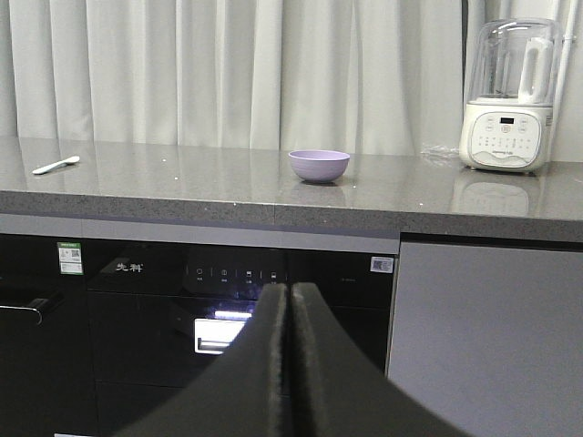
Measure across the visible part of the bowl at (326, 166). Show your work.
Actual size ≈ 11.4 cm
Edge pixels: (291, 166), (346, 166)
Apparent size = 346 - 291 = 55 px
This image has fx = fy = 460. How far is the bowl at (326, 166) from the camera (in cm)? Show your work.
Depth = focal length × actual size / apparent size = 460 × 11.4 / 55 = 95.3 cm
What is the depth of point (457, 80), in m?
1.330
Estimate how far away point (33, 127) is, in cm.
148.1
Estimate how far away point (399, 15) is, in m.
1.300
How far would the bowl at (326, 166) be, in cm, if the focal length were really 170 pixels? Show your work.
Depth = focal length × actual size / apparent size = 170 × 11.4 / 55 = 35.2 cm
